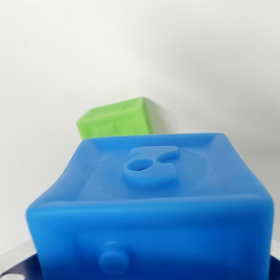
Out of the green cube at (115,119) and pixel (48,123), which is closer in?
the green cube at (115,119)
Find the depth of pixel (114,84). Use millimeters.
284 millimeters
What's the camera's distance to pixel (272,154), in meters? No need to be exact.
0.29 meters
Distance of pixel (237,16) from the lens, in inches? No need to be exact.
10 inches
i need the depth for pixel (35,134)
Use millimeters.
303 millimeters
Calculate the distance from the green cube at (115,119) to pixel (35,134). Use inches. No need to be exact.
4 inches
